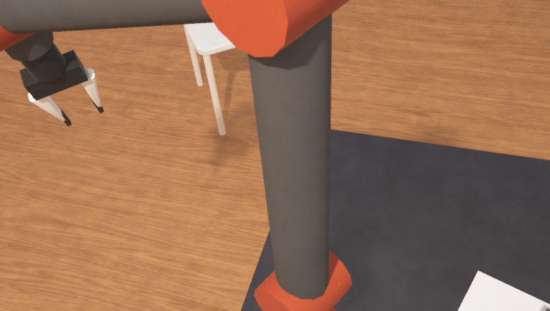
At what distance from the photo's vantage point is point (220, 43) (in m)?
2.114

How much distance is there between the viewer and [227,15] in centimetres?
39.2

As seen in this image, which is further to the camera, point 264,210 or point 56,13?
point 264,210

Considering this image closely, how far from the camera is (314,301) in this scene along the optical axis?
689 millimetres

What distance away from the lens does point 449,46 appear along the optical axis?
274.1cm

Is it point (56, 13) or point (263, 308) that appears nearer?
point (56, 13)

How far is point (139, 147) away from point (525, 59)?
185.5cm

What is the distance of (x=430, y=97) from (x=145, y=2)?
2191 millimetres

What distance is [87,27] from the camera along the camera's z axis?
0.565 meters

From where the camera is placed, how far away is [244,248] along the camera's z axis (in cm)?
200.6

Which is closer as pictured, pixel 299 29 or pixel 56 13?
pixel 299 29

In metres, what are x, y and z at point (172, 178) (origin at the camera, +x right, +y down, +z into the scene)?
(-0.424, 0.096, 2.274)

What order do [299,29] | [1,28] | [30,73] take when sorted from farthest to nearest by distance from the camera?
[30,73], [1,28], [299,29]

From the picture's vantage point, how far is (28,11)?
601mm

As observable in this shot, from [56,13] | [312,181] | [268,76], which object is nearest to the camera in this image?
[268,76]

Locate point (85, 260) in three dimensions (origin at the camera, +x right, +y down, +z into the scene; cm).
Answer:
(-69.8, 38.9, 202.4)

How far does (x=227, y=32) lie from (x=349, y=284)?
439mm

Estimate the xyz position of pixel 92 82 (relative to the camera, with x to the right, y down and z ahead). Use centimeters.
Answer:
(-29.3, -11.7, 87.9)

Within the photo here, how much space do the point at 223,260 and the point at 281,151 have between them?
60.92 inches

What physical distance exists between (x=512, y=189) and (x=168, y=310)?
4.094ft

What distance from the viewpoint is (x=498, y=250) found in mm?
934

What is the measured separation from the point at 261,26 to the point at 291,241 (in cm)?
28.6

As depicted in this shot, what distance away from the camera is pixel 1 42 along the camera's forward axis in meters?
0.686
